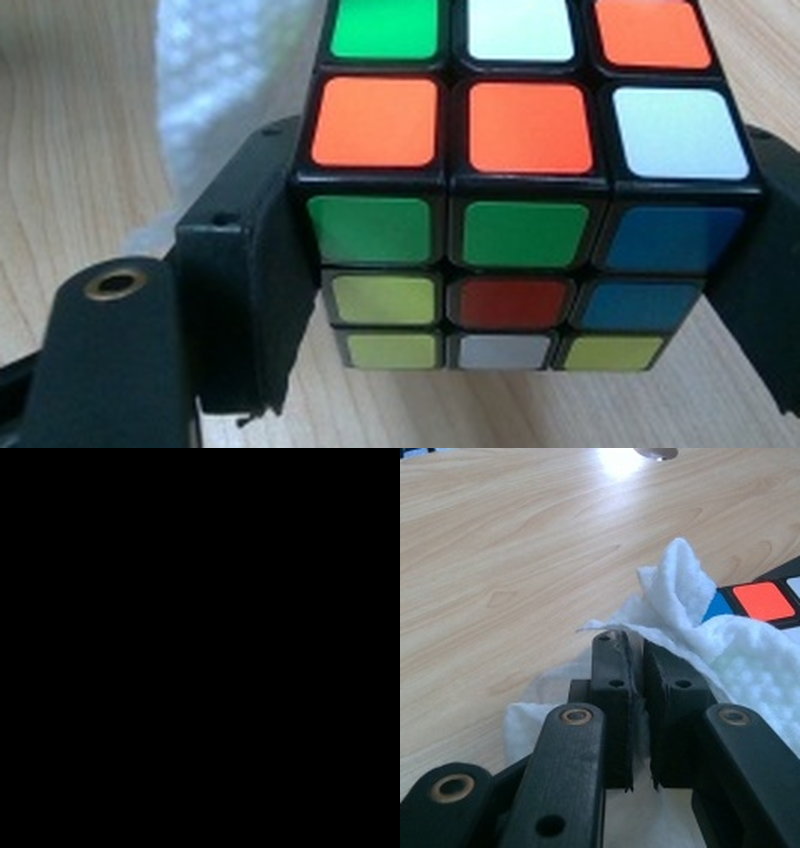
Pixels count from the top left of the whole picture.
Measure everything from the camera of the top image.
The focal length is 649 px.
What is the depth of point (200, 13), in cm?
10.7
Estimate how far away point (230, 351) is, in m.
0.064
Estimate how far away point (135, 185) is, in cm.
20.2
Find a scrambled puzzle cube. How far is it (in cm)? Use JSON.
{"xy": [519, 117], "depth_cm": 7.2}
